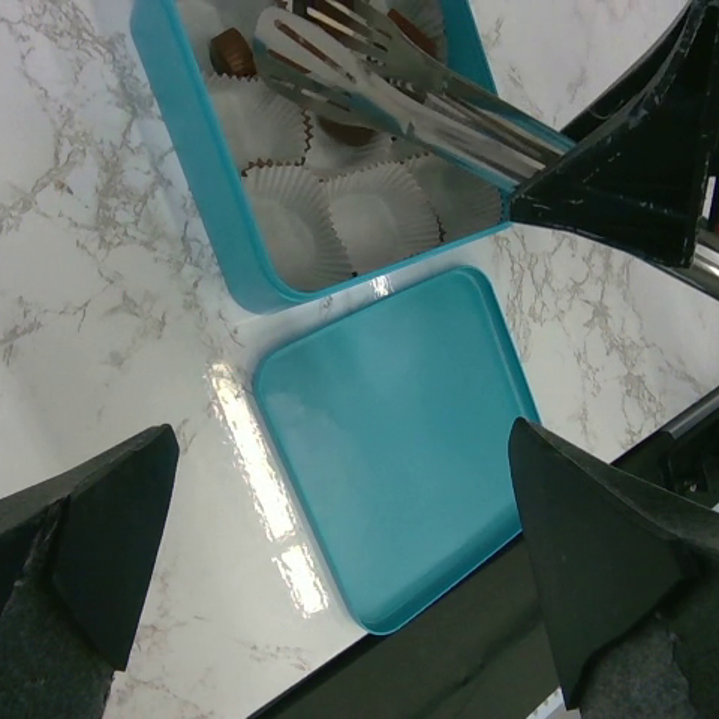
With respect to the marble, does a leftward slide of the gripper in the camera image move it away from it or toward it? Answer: toward it
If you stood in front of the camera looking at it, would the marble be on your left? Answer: no
